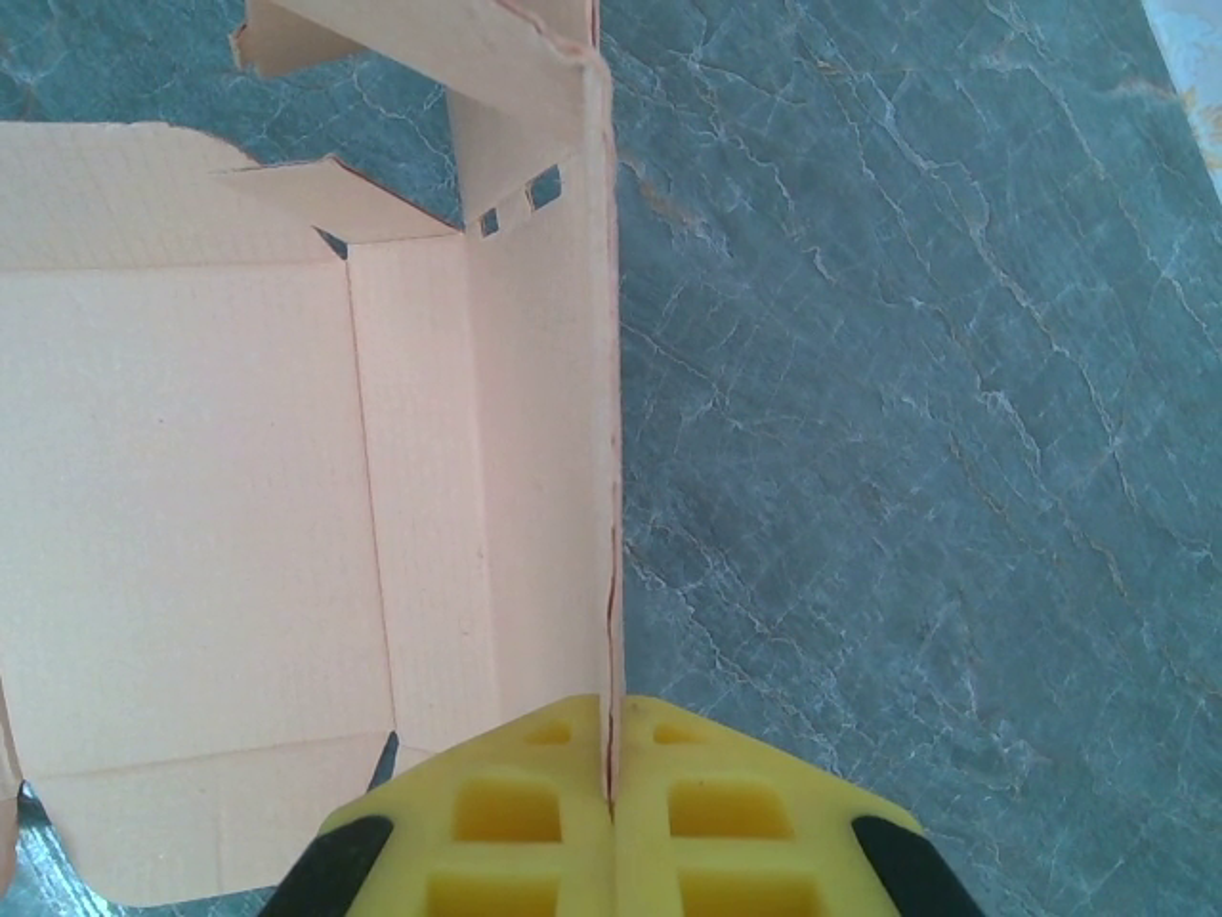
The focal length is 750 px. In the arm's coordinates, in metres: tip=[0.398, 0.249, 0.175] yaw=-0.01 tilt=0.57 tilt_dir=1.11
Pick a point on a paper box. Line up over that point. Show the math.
Paper box: pixel (312, 482)
Going straight down, the gripper lands at: (512, 608)
Gap right in the image ~ -0.052 m
Gap up in the image ~ 0.033 m
Image right, in the arm's axes = (cos(yaw), sin(yaw)) = (cos(-0.01), sin(-0.01)) = (1.000, -0.010)
Image up, in the arm's axes = (-sin(yaw), cos(yaw)) = (0.010, 1.000)
Move = gap right * image right + gap up * image up = -0.052 * (1.000, -0.010) + 0.033 * (0.010, 1.000) = (-0.052, 0.034) m
Goal = tip + move = (0.398, 0.249) + (-0.052, 0.034) = (0.346, 0.283) m
Distance to move = sqrt((-0.052)**2 + 0.034**2) = 0.062 m
Lined up already (within 0.02 m)? 0.062 >= 0.02, so no
